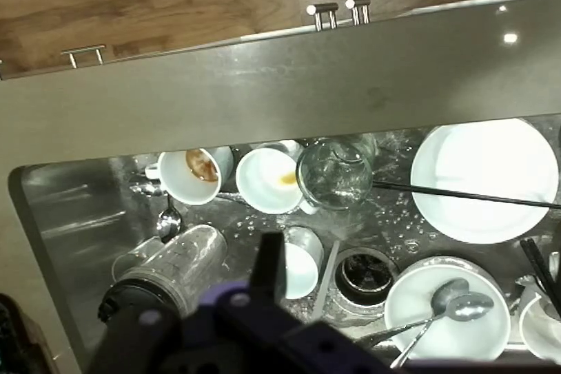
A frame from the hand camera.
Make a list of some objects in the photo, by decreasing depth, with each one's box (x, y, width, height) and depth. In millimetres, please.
- metal spoon: [156, 196, 26, 47]; 754 mm
- white mug: [145, 146, 89, 59]; 689 mm
- white bowl: [385, 256, 126, 104]; 680 mm
- metal spoon: [356, 278, 113, 70]; 671 mm
- metal spoon: [390, 293, 104, 75]; 670 mm
- white mug: [236, 140, 67, 74]; 667 mm
- clear drinking glass: [296, 134, 81, 78]; 629 mm
- white plate: [411, 119, 148, 125]; 573 mm

